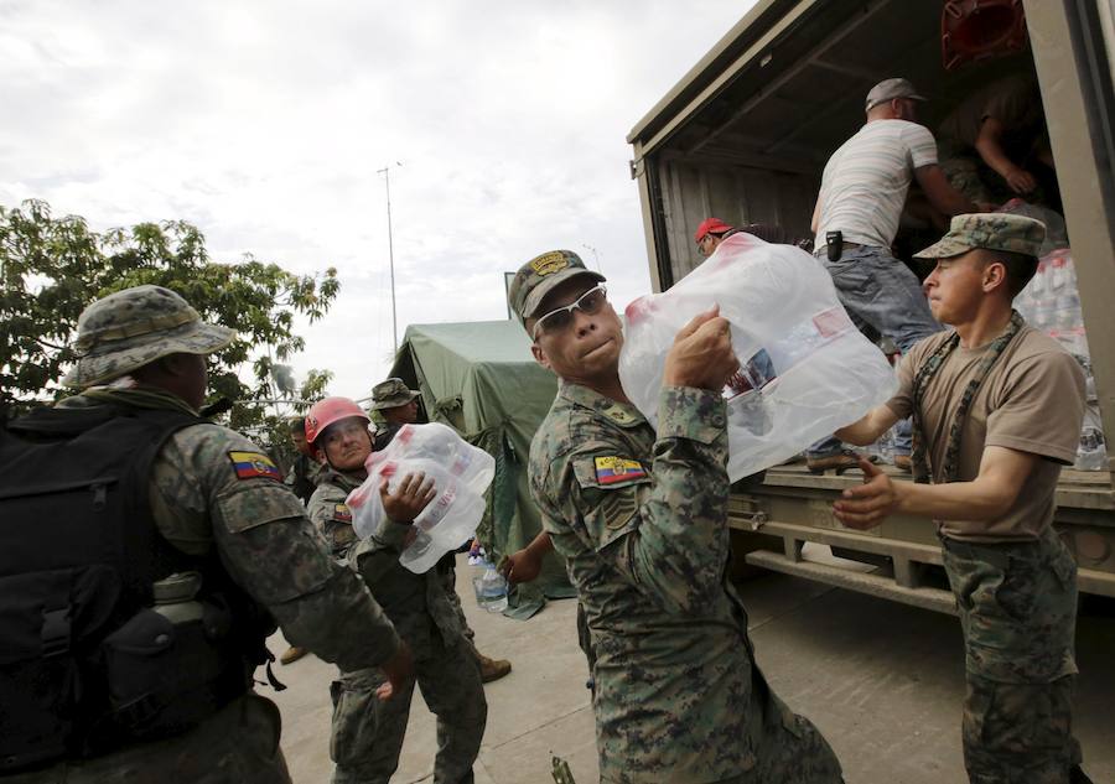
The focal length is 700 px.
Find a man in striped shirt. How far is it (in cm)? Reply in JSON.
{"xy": [874, 232], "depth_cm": 262.7}
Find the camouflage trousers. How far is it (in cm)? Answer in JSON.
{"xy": [389, 718], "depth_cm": 214.7}
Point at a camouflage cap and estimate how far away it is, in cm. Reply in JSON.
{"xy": [138, 333], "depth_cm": 162.0}
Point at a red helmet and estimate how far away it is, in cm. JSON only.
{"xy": [331, 416], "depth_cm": 259.1}
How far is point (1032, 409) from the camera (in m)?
1.506
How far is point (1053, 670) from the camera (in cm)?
162.3
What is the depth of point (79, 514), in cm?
139.1
